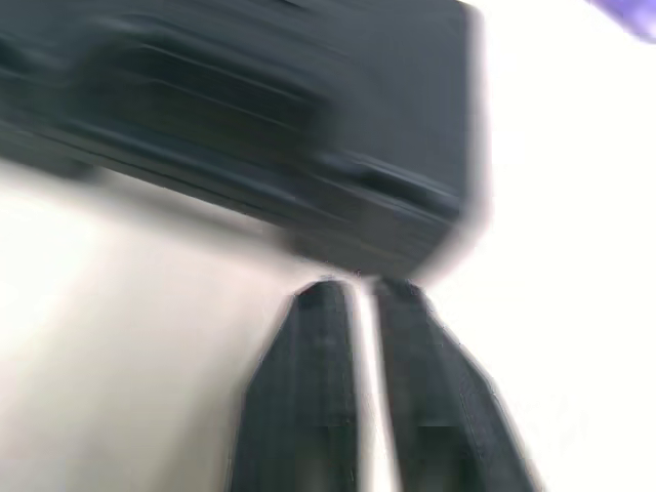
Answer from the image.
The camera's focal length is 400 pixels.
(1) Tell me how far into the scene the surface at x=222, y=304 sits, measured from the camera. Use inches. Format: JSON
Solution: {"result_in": 5.7}
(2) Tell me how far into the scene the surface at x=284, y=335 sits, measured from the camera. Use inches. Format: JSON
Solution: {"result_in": 2.8}
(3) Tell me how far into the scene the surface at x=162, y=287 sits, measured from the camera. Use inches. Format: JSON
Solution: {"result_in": 5.6}
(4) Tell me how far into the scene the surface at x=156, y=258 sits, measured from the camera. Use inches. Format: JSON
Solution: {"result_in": 5.8}
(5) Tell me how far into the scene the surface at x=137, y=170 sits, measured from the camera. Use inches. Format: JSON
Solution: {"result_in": 5.4}
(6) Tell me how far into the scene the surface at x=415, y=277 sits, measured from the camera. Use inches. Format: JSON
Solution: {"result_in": 6.2}
